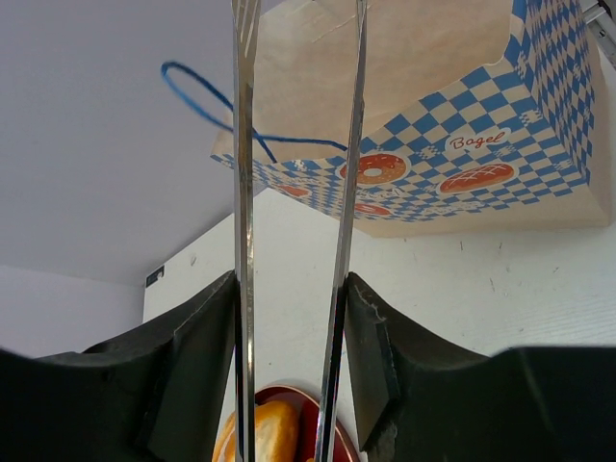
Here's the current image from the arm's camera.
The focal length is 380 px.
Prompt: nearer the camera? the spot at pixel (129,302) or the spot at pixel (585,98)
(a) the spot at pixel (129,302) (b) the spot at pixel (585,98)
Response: (b)

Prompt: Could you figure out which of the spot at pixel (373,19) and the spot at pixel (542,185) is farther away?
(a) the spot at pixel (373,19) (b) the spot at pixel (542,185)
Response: (a)

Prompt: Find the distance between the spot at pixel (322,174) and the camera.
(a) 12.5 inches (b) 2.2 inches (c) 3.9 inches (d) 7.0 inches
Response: (a)

